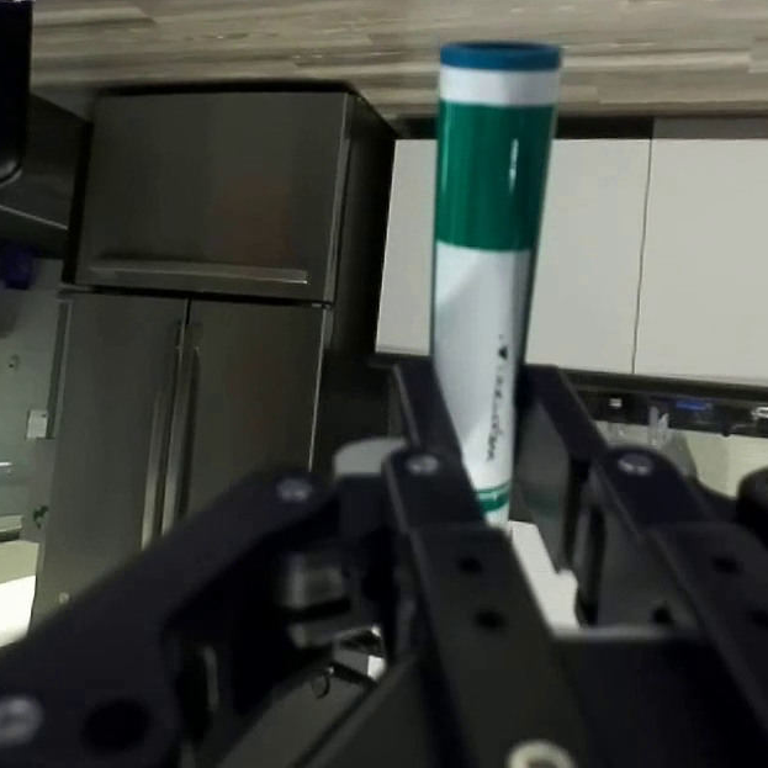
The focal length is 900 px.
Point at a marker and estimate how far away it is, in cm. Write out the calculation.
Position in the image: (493, 176)
Edges: (432, 280), (533, 285)
Size in pixels = √((533 - 432)² + (285 - 280)²) = 101 px
Actual size ≈ 1.7 cm
Depth = focal length × actual size / size in pixels = 900 × 1.7 / 101 = 15.1 cm
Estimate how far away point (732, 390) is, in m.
2.773
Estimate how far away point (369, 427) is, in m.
3.204
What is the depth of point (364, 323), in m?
3.098
